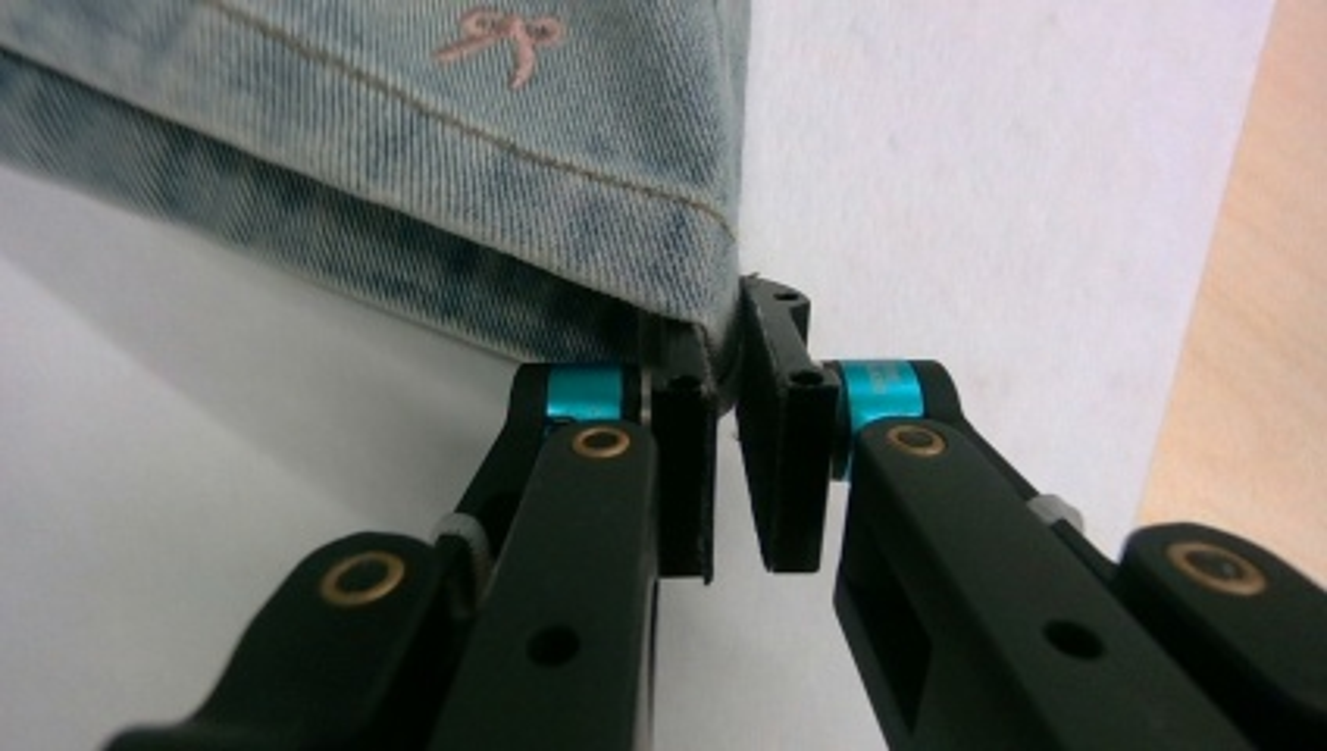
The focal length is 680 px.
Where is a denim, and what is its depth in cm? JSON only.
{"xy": [477, 164], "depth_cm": 10.1}
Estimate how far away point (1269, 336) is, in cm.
16.8
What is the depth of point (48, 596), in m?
0.092
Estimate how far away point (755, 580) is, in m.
0.117
